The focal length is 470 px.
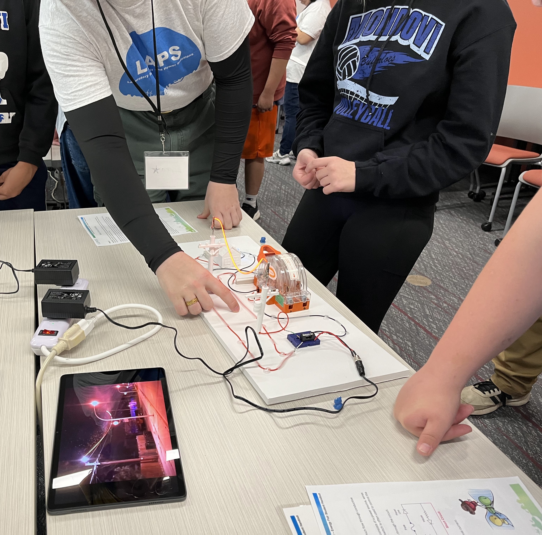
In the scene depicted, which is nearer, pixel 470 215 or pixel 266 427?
pixel 266 427

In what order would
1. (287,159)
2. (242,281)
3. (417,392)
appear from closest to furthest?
(417,392)
(242,281)
(287,159)

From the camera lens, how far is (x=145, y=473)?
22.9 inches

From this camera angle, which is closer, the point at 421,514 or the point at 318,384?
the point at 421,514

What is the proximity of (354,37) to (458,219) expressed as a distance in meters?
2.64

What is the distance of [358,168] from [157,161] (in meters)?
0.52

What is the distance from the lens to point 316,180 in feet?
4.02

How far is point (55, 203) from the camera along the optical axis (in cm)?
308

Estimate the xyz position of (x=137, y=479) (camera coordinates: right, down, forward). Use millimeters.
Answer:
(-164, 260, 574)

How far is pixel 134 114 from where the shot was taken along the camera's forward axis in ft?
4.18

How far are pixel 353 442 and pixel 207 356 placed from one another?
0.94 ft

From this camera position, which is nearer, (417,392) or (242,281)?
(417,392)

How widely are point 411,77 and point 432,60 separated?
0.05m

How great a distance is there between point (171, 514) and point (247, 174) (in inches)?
108

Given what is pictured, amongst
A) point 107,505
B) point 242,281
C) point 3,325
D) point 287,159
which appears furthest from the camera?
point 287,159

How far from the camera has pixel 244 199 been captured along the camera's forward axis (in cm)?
335

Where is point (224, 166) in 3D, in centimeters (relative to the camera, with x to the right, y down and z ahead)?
(-13, -28, 130)

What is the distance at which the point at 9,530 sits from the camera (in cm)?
51

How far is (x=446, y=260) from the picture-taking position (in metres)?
2.85

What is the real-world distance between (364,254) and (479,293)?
571 millimetres

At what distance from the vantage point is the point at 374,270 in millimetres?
1161

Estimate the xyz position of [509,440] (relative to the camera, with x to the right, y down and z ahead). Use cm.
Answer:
(79, 57, 155)

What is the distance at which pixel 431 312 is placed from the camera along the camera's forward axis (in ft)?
7.55
